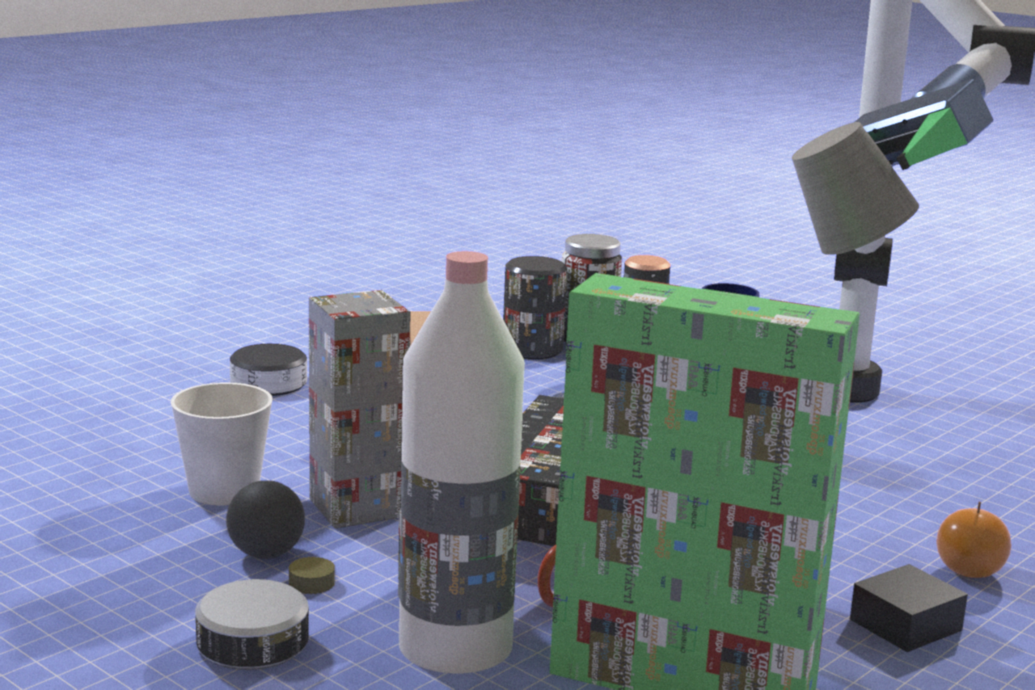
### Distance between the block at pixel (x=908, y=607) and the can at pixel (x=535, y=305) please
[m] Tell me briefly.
Looks like 0.71 m.

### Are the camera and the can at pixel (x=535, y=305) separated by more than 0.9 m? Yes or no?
Yes

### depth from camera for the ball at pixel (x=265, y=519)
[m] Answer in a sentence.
I'd say 1.27 m.

